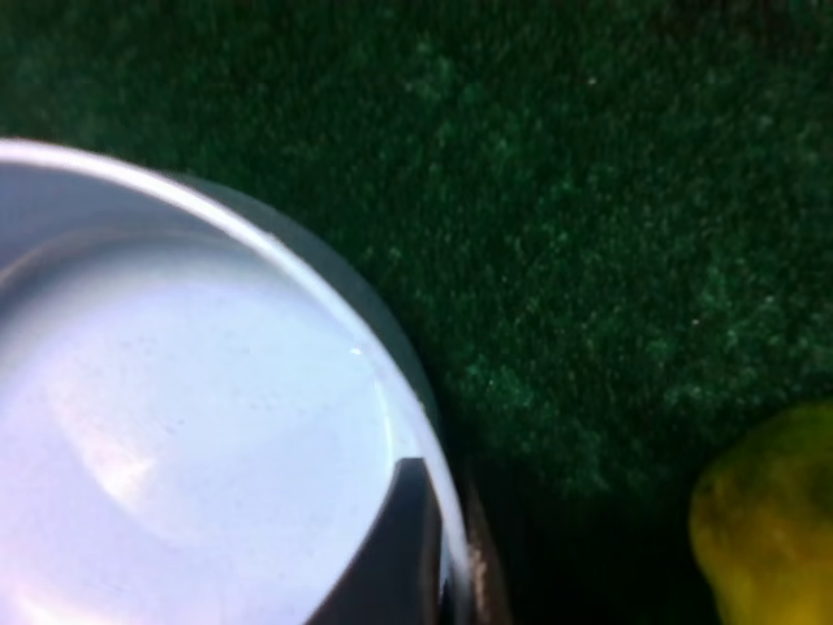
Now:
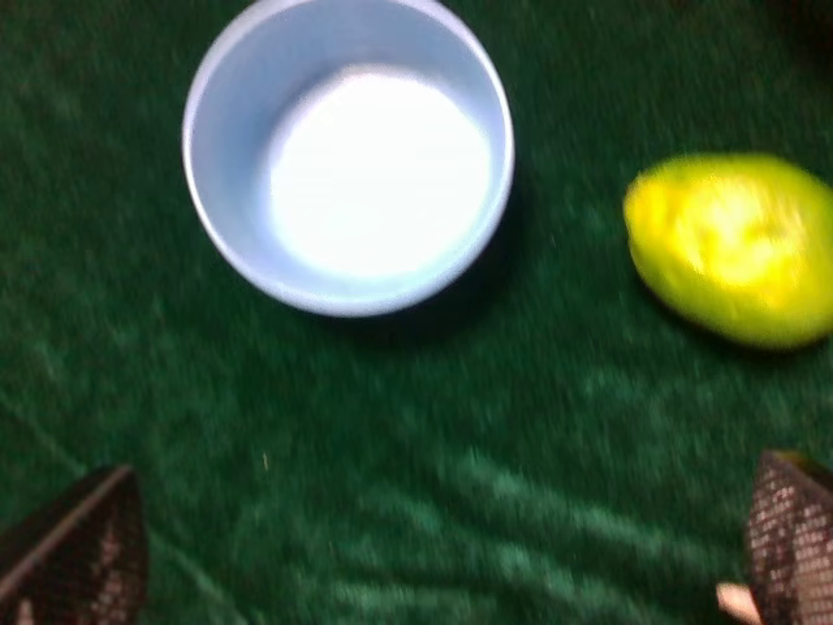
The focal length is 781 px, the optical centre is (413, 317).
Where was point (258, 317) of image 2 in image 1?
out of view
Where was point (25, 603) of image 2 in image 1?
on the gripper
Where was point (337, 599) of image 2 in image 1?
out of view
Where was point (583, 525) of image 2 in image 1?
out of view
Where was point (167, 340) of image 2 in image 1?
out of view
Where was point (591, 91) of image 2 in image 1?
[616, 256]
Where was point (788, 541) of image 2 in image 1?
on the gripper
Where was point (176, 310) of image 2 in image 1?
out of view
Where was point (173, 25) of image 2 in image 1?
out of view
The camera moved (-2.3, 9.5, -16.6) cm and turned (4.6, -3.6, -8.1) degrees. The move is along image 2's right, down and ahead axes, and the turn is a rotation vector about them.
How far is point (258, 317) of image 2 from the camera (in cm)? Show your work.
Same point in image 1: out of view, so can't triangulate
Estimated depth ≈ 33.2 cm
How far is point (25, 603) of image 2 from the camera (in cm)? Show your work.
Same point in image 1: it moves with the camera, so can't triangulate
Estimated depth ≈ 9.2 cm
